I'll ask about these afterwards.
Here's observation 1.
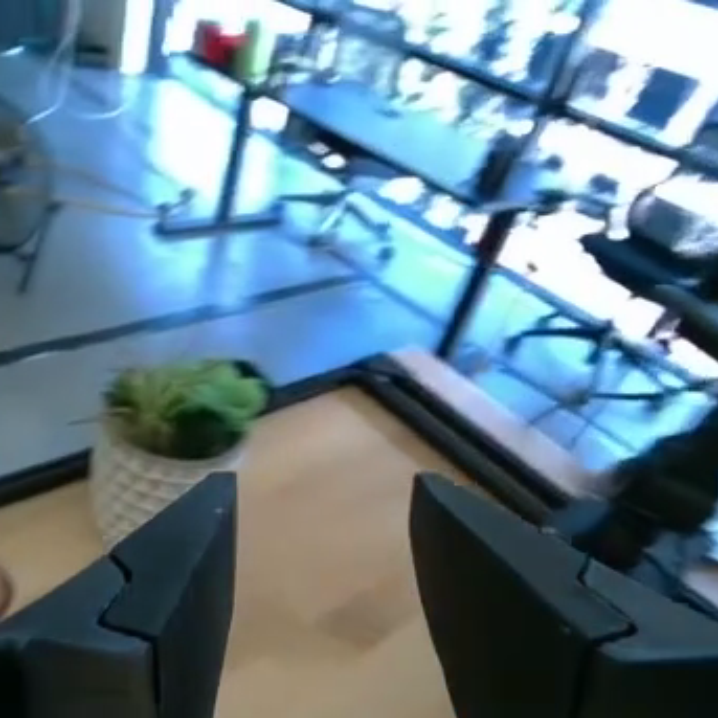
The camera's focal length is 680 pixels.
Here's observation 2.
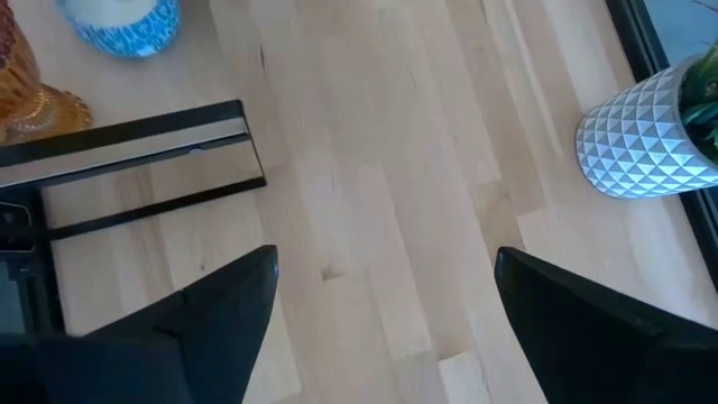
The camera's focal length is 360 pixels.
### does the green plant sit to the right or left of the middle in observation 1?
left

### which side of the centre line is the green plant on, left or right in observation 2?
right

